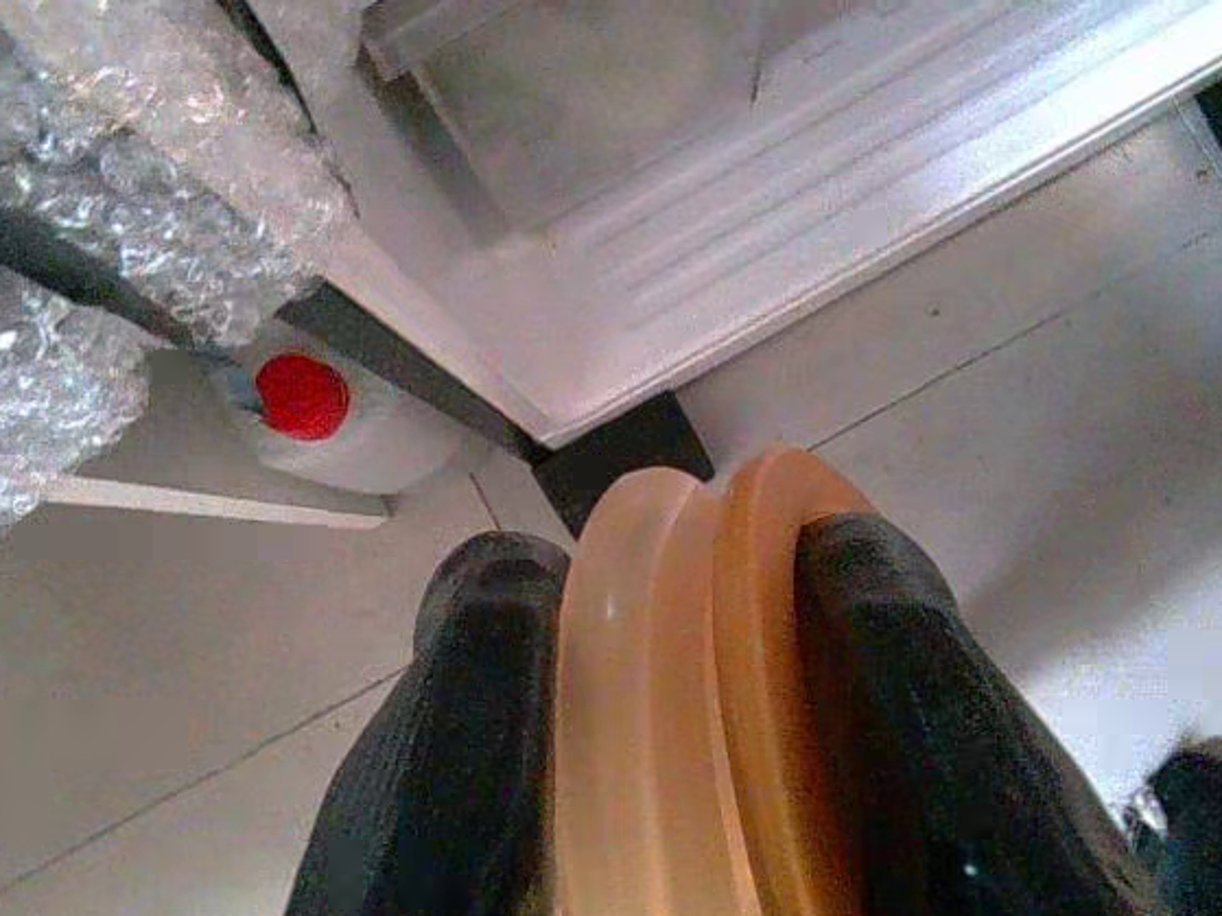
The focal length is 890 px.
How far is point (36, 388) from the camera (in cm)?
16.8
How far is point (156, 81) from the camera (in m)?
0.14
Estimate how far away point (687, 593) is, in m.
0.08
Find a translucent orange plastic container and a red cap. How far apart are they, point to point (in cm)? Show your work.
Translucent orange plastic container: pixel (707, 766), depth ~ 7.1 cm
Red cap: pixel (313, 403), depth ~ 43.0 cm
Gap across the image ~ 17.4 cm
Depth gap = 43.0 - 7.1 = 35.9 cm
Total distance = sqrt(gap across the image**2 + depth gap**2) = sqrt(17.4**2 + 35.9**2) = 39.9 cm
